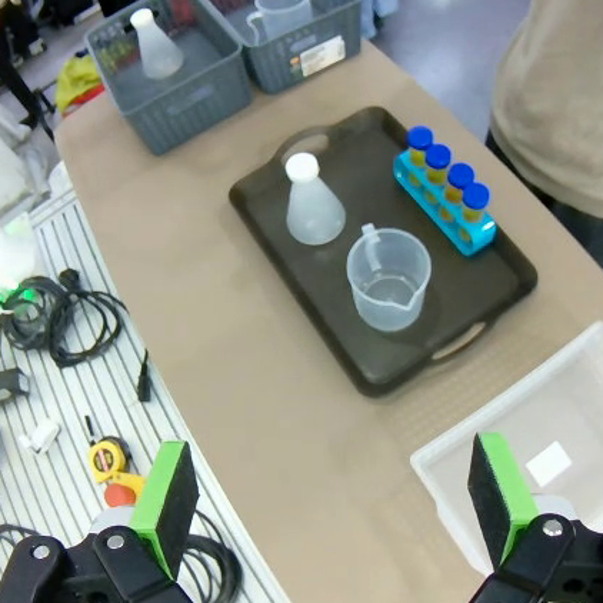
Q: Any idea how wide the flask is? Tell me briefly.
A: Something like 62 millimeters.
